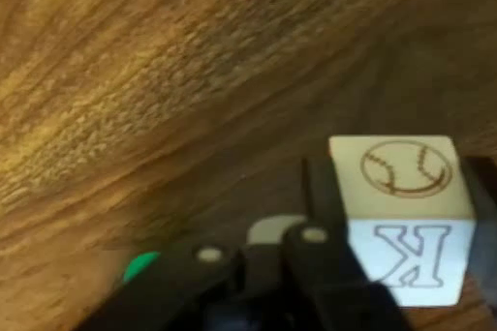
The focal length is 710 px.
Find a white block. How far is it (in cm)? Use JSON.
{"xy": [397, 171], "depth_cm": 16.3}
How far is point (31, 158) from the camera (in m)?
0.287
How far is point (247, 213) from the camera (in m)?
0.303
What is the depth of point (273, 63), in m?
0.274
